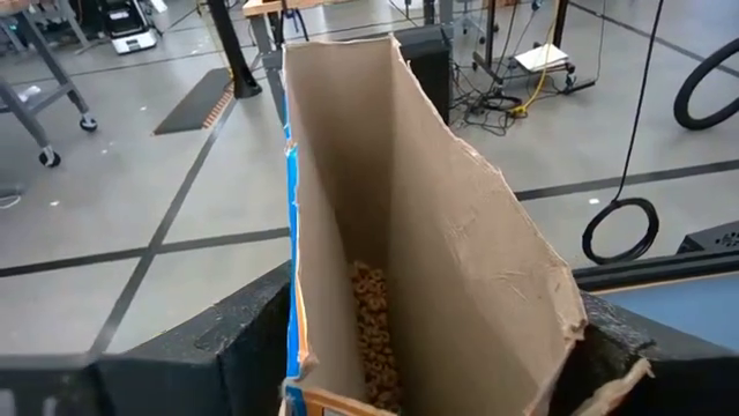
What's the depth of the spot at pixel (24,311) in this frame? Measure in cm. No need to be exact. 165 cm.
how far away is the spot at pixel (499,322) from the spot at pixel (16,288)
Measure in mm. 2414 mm.
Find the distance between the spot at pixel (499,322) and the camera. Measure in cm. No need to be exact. 11 cm.
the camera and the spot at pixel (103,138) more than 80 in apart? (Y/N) Y.
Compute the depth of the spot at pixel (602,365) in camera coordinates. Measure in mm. 65 mm.
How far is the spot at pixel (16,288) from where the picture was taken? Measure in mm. 1761 mm.
